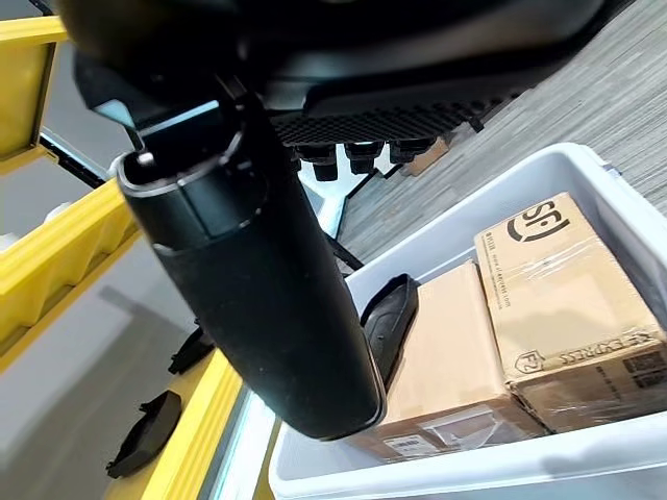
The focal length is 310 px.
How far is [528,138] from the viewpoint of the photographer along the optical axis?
127.8cm

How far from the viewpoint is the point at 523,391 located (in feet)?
1.10

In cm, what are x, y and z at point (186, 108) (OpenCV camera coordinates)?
(-2.2, -2.3, 4.8)

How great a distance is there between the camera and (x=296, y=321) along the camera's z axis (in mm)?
62

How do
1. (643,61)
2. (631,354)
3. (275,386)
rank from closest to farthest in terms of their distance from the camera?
(275,386)
(631,354)
(643,61)

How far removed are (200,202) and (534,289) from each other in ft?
1.39

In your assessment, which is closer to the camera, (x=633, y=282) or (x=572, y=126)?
(x=633, y=282)

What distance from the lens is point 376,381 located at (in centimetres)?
9.0

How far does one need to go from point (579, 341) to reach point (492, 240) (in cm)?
20.6

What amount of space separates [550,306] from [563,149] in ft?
0.77

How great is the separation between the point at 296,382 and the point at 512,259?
442 mm

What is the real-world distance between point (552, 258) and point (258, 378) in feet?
1.40

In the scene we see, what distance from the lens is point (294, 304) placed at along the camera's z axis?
6.1 cm

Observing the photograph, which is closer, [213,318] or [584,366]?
[213,318]

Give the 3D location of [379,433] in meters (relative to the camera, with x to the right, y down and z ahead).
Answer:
(0.075, 0.272, 0.488)

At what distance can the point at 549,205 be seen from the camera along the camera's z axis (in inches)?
17.40

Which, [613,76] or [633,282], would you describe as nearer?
[633,282]

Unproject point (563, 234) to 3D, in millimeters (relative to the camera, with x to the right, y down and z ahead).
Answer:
(292, -31, 396)

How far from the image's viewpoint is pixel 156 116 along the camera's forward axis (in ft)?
0.16

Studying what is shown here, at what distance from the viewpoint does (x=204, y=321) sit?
0.06 metres

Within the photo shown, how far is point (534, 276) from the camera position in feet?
1.27

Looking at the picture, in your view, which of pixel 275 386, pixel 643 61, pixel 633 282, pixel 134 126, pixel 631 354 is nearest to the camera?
pixel 134 126

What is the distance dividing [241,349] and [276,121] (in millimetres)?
46
